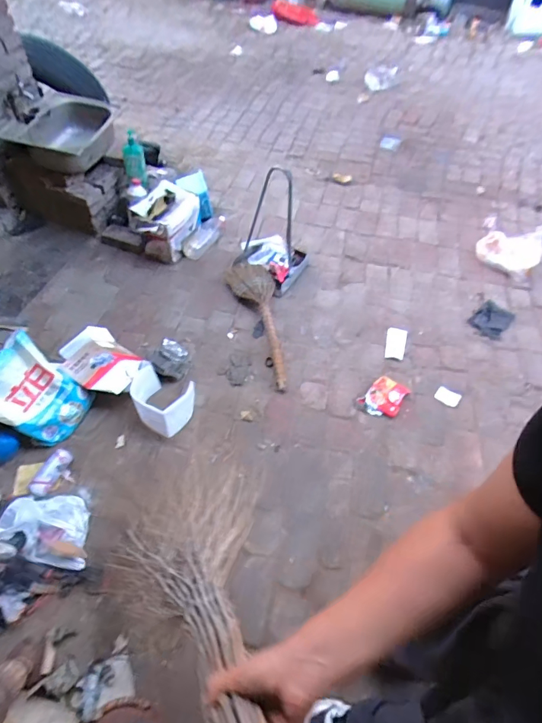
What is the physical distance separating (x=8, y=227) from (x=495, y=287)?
2481 mm

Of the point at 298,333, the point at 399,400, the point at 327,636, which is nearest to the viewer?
the point at 327,636

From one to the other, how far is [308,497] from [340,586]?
11.24 inches

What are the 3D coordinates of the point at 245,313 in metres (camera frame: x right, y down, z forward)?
(-0.120, -0.225, 1.957)

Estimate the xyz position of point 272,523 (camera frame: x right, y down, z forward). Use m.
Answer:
(0.005, 0.535, 1.391)

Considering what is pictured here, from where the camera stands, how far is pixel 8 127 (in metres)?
2.033

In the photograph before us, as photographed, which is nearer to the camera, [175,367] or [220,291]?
[175,367]

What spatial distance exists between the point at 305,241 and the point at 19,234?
4.904 feet

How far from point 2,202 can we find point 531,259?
2.791 m

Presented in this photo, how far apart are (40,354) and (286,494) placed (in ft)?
3.268

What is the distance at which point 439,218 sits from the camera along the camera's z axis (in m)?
2.415

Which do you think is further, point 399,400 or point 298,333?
point 298,333

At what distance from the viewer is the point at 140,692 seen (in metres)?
1.089

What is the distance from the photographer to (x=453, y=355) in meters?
1.806

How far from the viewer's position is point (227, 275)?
203.9 cm

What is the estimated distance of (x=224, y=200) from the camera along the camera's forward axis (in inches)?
95.07

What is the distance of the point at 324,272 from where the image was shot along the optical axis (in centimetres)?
211.5

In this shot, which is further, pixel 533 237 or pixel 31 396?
pixel 533 237

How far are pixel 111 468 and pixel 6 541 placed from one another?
354 millimetres

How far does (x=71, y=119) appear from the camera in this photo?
2.259m

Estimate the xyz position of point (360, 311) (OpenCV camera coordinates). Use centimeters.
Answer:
(41.9, -23.4, 195.9)

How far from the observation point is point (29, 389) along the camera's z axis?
1.442 m

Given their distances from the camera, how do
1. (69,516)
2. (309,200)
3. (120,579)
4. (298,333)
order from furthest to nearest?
(309,200) → (298,333) → (69,516) → (120,579)
